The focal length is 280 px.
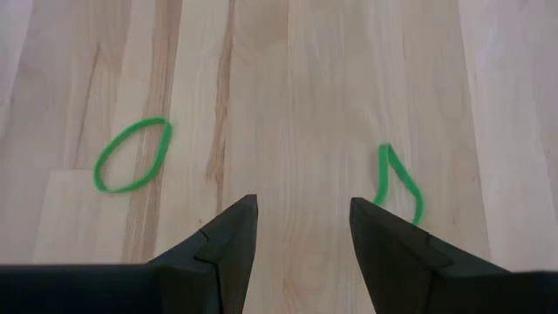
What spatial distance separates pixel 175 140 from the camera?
0.721 ft

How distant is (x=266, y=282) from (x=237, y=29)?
201 mm

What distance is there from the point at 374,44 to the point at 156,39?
0.601ft

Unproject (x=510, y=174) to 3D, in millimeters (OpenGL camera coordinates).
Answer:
(166, -11, -200)

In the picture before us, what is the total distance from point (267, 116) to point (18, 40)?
9.23 inches

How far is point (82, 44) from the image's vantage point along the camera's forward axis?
0.24 metres

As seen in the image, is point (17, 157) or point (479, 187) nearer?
point (479, 187)

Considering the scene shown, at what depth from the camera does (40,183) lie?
219 millimetres

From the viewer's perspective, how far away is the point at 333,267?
7.64 inches

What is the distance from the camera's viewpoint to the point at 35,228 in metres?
0.21

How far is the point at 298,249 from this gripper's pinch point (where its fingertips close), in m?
0.10

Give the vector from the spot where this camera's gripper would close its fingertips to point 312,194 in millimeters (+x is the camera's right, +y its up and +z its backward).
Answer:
(13, -8, -96)

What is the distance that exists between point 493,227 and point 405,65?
0.438 ft

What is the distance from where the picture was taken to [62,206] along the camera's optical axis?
214 millimetres

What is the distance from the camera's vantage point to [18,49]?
245mm

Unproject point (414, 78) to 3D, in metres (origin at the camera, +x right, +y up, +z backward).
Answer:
(0.106, 0.062, -0.219)

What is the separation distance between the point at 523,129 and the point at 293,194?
0.581 ft

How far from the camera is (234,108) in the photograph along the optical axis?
0.730ft

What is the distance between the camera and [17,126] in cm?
23.0

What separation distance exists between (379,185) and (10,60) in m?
0.33

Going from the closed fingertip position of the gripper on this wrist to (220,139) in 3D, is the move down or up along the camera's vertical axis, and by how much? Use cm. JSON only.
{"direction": "up", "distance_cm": 3.3}

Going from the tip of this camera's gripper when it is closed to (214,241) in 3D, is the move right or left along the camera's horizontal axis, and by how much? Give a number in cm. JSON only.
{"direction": "left", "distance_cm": 2.6}

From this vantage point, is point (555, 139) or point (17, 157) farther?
point (17, 157)

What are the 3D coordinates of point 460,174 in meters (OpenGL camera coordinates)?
(0.131, -0.012, -0.202)

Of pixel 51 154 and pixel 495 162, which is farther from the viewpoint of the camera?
pixel 51 154
